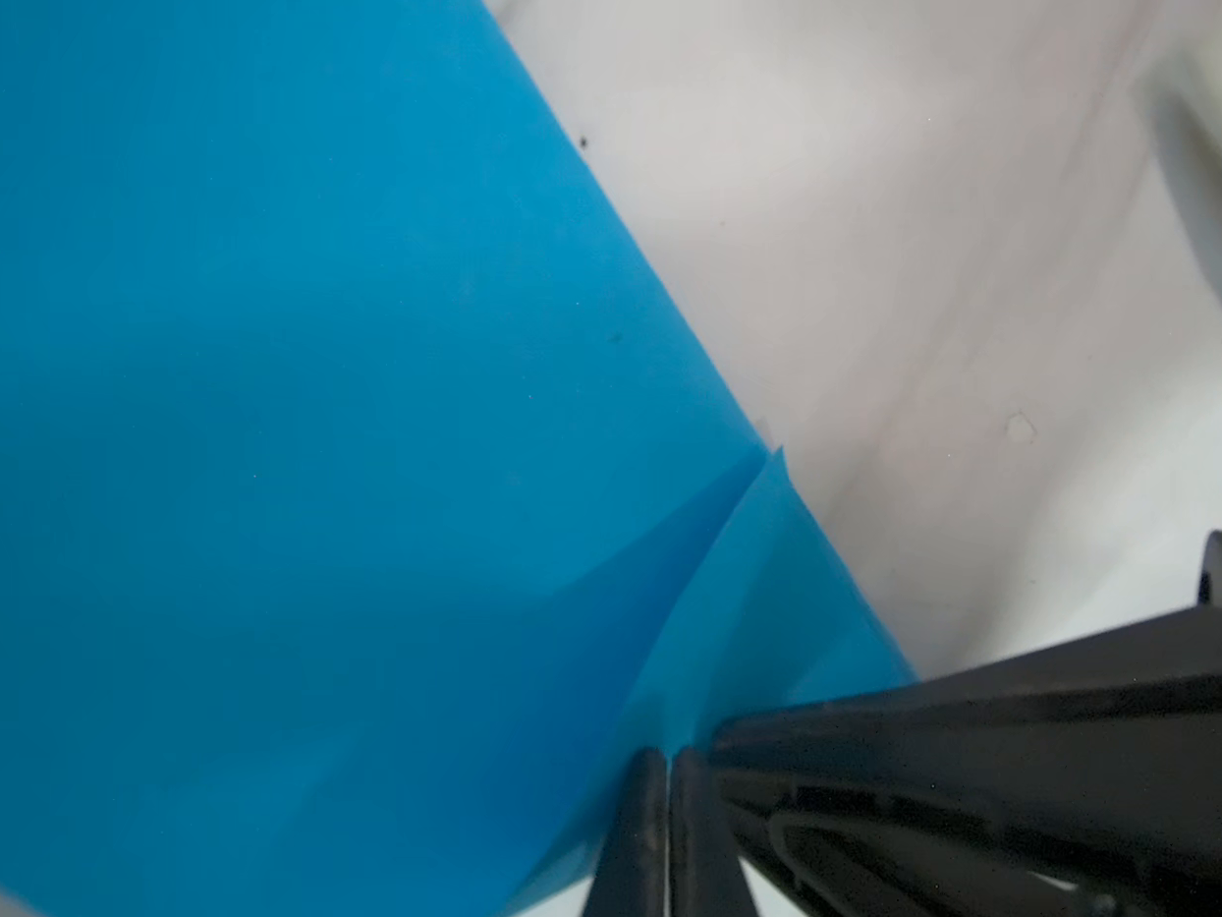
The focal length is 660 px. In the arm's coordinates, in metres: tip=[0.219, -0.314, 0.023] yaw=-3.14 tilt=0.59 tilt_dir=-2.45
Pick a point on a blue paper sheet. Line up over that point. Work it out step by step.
Blue paper sheet: at (195, 301)
Spot straight below the gripper: (623, 745)
Gap right in the image ~ -0.053 m
Gap up in the image ~ 0.064 m
Image right, in the arm's axes = (cos(yaw), sin(yaw)) = (cos(-3.14), sin(-3.14)) = (-1.000, -0.002)
Image up, in the arm's axes = (-sin(yaw), cos(yaw)) = (0.002, -1.000)
Move = gap right * image right + gap up * image up = -0.053 * (-1.000, -0.002) + 0.064 * (0.002, -1.000) = (0.053, -0.064) m
Target = tip + move = (0.219, -0.314) + (0.053, -0.064) = (0.272, -0.378) m
Length of the move = sqrt(0.053**2 + (-0.064)**2) = 0.083 m
Lined up already (within 0.02 m)? 0.083 >= 0.02, so no
